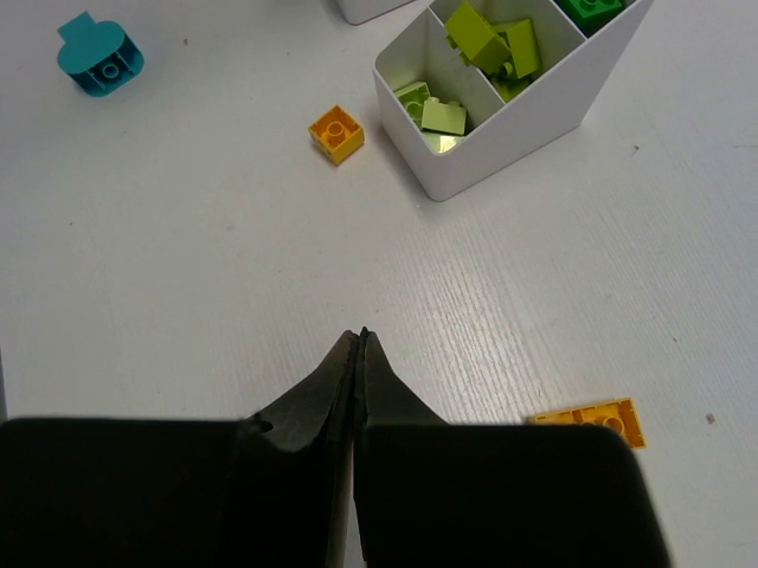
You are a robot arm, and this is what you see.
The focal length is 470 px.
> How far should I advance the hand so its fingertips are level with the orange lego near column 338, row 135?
245 mm
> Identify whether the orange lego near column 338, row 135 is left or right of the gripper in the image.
left
